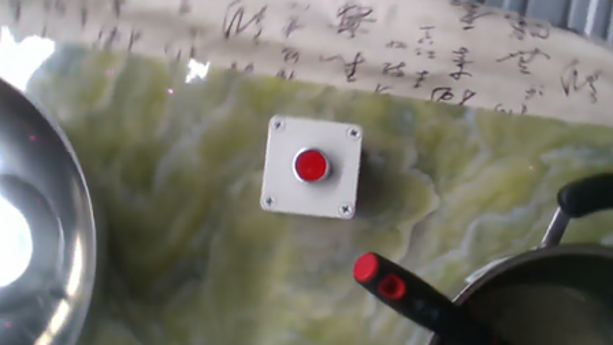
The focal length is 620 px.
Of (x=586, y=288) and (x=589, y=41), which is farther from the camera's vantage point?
(x=589, y=41)

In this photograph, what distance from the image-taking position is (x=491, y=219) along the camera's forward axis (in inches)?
21.75

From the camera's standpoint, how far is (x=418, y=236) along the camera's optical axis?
0.555 metres

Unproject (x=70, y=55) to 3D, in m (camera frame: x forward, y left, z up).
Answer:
(0.581, 0.213, 0.105)

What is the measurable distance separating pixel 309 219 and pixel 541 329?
224mm

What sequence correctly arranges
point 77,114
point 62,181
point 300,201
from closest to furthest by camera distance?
1. point 300,201
2. point 62,181
3. point 77,114

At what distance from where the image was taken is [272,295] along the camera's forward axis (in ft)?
1.826

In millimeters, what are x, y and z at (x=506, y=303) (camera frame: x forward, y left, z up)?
(526, -175, -114)

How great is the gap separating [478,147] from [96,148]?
13.63 inches

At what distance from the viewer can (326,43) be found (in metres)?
0.553

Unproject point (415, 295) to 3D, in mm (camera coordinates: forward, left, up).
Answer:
(386, -69, -78)

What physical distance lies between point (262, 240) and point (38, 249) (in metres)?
0.193

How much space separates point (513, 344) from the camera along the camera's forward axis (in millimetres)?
522

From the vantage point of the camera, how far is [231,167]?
56.7cm

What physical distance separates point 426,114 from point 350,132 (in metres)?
0.111

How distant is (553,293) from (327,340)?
0.202 m

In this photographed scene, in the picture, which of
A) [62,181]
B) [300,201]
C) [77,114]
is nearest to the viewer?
[300,201]

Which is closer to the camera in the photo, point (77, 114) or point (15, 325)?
point (15, 325)

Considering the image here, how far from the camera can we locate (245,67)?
0.573m

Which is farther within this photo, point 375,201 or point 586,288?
point 375,201

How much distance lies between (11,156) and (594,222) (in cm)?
51.5

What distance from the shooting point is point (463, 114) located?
56.1 centimetres

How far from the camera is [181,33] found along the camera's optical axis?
22.40 inches
